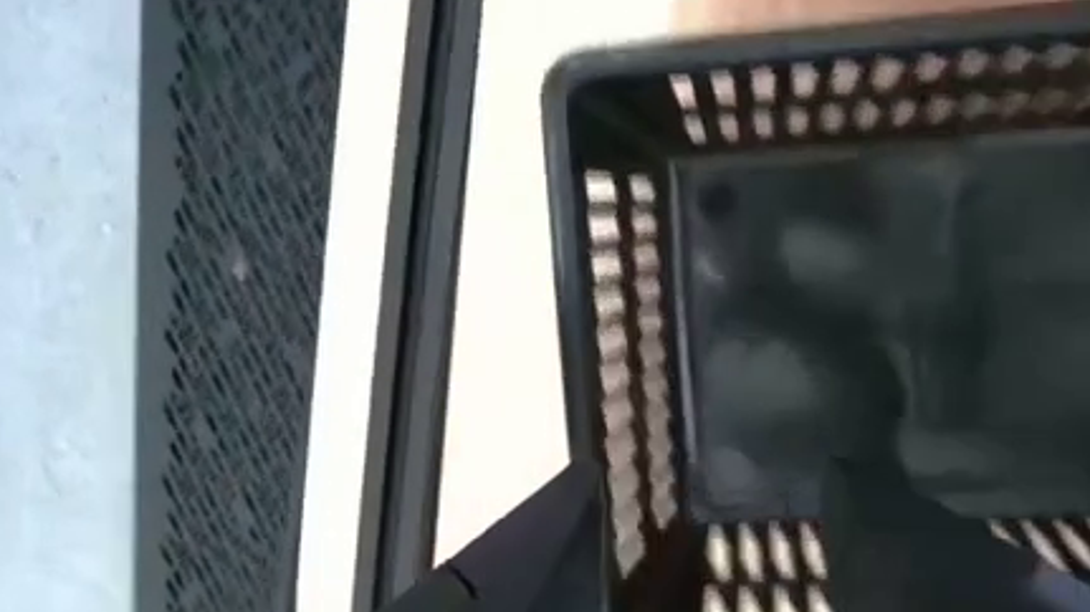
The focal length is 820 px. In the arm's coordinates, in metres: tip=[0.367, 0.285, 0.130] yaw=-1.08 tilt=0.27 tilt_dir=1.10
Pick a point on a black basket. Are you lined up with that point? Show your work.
Black basket: at (1035, 228)
Where the gripper would land: (735, 389)
Offset right in the picture ≈ 0.064 m
Offset up in the picture ≈ 0.037 m
Picture right, in the arm's axes = (cos(yaw), sin(yaw)) = (cos(-1.08), sin(-1.08)) = (0.471, -0.882)
Picture up, in the arm's axes = (-sin(yaw), cos(yaw)) = (0.882, 0.471)
Move = offset right * picture right + offset up * picture up = 0.064 * (0.471, -0.882) + 0.037 * (0.882, 0.471) = (0.063, -0.039) m
Goal = tip + move = (0.367, 0.285) + (0.063, -0.039) = (0.430, 0.246) m
Distance to move = sqrt(0.063^2 + (-0.039)^2) = 0.074 m
Lined up (within 0.02 m)? 0.074 >= 0.02, so no
